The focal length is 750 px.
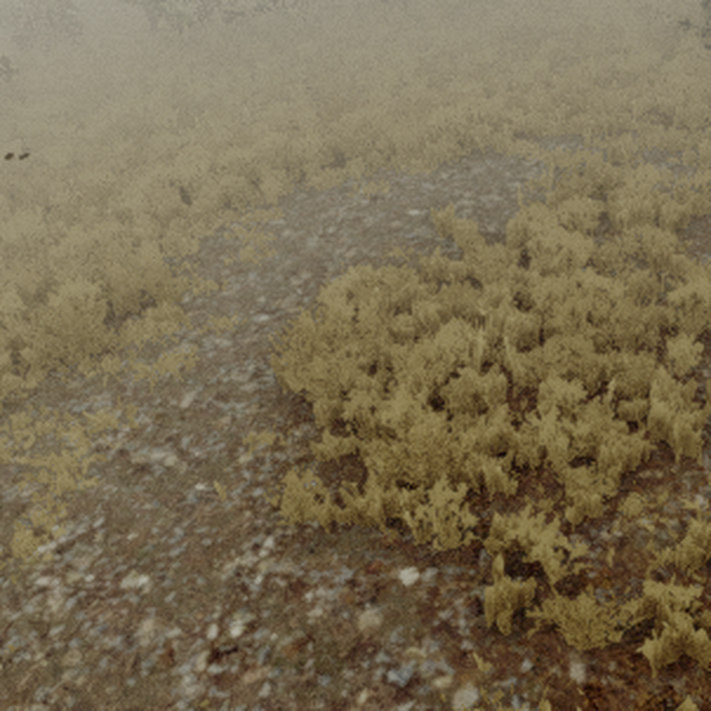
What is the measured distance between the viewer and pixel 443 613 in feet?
17.8

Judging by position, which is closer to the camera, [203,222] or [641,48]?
[203,222]

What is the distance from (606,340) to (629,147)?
5.84 meters

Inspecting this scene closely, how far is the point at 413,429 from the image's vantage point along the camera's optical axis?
6131 mm

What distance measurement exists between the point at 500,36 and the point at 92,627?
706 inches

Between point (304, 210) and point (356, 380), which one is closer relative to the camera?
point (356, 380)

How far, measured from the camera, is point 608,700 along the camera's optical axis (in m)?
4.60

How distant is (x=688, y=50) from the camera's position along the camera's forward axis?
15516 mm

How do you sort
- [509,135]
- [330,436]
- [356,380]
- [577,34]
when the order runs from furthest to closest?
[577,34] → [509,135] → [356,380] → [330,436]

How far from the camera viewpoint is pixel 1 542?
6.98m

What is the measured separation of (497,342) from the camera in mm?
8138

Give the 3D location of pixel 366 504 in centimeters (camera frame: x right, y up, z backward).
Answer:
(12, -121, -616)

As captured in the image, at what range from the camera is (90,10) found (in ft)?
110

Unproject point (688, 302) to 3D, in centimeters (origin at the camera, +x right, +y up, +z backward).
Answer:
(352, 56, -752)

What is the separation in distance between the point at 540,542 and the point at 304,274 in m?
6.02

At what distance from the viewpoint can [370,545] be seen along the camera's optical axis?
6.10m

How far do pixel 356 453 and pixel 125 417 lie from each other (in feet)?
8.74

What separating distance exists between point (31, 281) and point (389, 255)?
4.87 metres

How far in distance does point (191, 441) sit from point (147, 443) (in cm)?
46

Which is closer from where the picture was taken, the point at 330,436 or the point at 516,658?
the point at 516,658

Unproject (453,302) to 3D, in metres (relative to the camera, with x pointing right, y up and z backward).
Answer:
(1.16, 0.61, -8.58)

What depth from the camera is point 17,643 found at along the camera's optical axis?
5992 mm

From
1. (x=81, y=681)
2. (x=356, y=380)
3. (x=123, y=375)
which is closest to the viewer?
(x=81, y=681)
